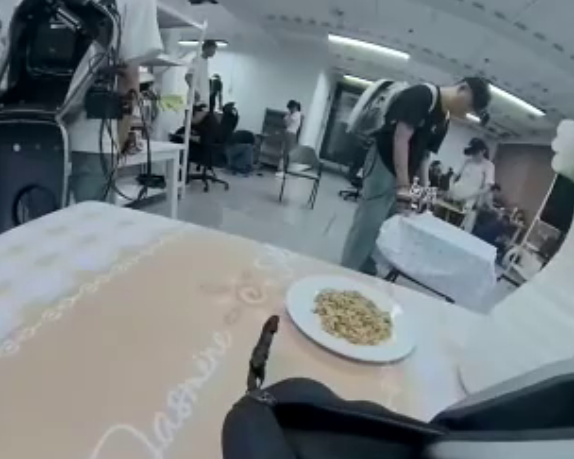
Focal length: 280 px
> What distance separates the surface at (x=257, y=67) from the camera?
I'd say 469.9 cm.
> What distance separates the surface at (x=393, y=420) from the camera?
I'd say 9.7 cm.
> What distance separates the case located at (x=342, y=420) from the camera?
I'd say 10.3 cm.
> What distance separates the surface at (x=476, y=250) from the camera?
I'd say 150.0 cm.
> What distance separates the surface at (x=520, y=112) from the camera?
I'd say 386.0 cm.
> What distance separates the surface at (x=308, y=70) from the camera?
I'd say 474.3 cm.
